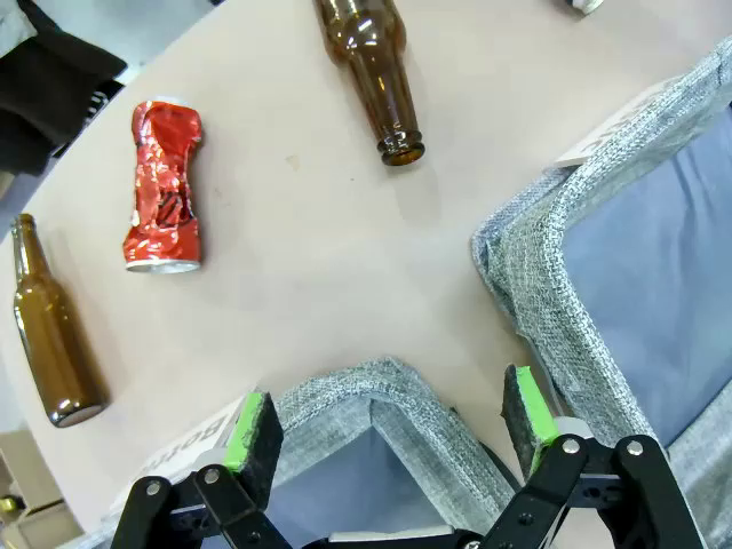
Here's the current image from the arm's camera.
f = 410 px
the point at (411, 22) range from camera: 11in
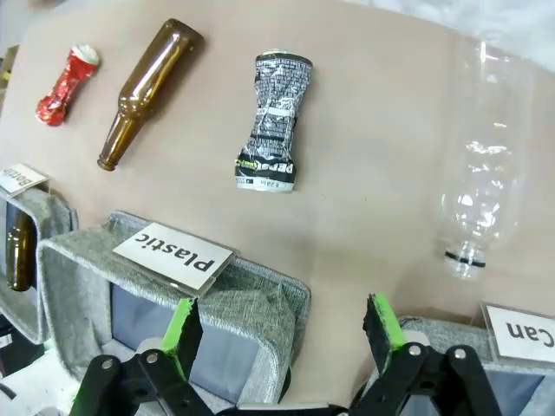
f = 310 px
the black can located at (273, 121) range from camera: 11in
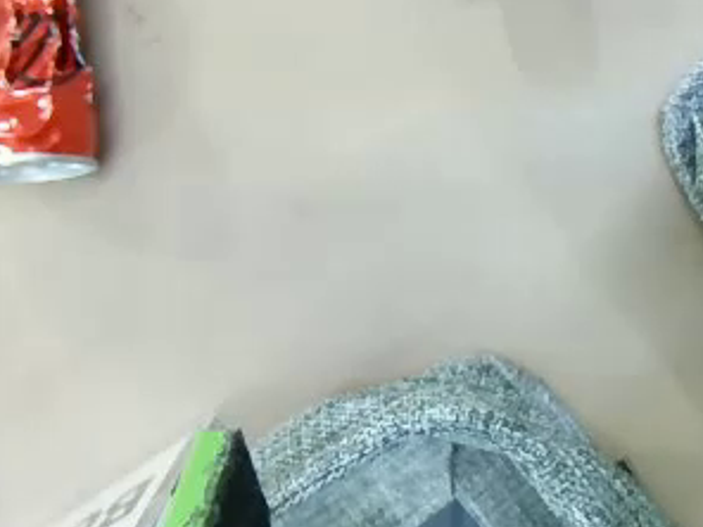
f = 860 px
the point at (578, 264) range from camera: 10in
